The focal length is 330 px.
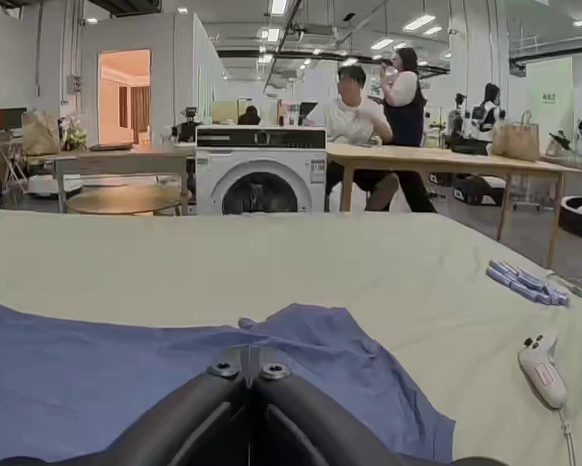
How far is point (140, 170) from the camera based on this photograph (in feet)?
4.876

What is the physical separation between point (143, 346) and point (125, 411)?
0.348 feet

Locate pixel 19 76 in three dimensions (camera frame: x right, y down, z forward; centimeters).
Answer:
(-467.8, -266.2, 402.0)

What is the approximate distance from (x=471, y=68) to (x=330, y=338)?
6790 millimetres

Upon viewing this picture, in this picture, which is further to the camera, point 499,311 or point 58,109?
point 58,109

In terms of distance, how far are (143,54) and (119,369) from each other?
6706 mm

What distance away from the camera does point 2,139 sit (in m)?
3.515

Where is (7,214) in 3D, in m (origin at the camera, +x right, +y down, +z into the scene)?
(-0.994, -0.043, 0.888)

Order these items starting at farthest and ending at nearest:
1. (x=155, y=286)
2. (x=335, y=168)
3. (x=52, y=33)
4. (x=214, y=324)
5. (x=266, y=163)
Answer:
1. (x=52, y=33)
2. (x=335, y=168)
3. (x=266, y=163)
4. (x=155, y=286)
5. (x=214, y=324)

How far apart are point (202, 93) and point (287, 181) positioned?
19.674 feet

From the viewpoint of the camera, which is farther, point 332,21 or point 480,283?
point 332,21

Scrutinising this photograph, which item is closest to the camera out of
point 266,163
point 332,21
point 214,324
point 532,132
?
point 214,324

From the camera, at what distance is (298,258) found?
28.94 inches

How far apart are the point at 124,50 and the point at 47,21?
1.654 m

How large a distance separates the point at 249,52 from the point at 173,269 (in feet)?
26.086

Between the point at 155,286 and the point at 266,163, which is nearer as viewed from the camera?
the point at 155,286

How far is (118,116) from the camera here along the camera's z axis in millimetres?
5998

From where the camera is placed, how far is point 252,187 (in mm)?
1488

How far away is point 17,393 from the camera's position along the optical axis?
259 millimetres

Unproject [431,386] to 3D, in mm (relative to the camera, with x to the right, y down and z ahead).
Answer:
(173, 185, 359)

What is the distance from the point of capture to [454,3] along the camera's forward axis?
5175mm

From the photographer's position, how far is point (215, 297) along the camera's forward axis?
547 mm

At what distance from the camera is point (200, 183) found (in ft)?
4.662
